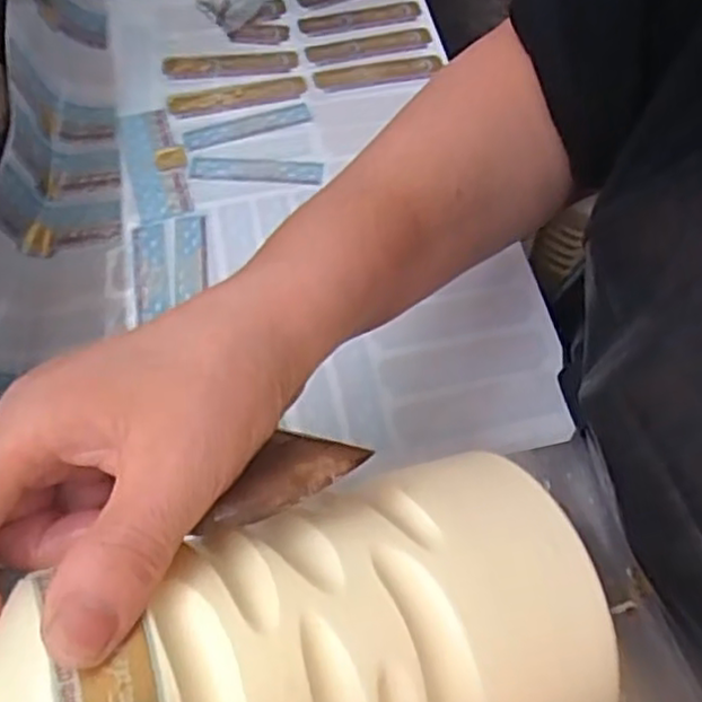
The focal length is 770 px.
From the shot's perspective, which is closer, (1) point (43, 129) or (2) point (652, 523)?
(2) point (652, 523)

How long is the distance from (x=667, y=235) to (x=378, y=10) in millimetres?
379

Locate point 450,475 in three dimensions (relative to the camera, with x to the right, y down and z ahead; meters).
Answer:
(0.037, 0.045, 0.279)

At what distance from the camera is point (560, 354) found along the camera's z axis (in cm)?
42.8

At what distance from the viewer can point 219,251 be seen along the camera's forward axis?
0.467 meters

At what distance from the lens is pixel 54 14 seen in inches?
20.31

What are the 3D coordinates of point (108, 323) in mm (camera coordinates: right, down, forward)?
(-134, -16, 445)

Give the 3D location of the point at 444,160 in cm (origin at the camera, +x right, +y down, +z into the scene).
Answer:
(3.8, -7.8, 31.0)

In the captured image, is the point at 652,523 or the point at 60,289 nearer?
the point at 652,523

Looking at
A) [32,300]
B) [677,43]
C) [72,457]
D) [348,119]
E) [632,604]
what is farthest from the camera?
[348,119]

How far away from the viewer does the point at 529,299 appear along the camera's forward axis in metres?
0.444

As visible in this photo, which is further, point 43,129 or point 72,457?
point 43,129

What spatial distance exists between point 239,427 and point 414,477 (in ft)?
0.253

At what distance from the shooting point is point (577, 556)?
26.5 cm

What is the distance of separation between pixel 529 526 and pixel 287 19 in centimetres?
43.8

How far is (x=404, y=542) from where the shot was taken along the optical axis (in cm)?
24.8

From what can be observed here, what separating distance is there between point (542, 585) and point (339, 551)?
2.80 inches

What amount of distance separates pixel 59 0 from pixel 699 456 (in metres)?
0.491

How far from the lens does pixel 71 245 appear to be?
0.467 metres

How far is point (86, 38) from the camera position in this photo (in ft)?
1.764

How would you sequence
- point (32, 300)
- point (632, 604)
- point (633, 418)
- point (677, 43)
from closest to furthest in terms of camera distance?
1. point (677, 43)
2. point (633, 418)
3. point (632, 604)
4. point (32, 300)

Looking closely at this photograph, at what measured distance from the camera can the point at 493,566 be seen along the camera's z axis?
0.256 m

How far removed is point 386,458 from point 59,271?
0.218 m
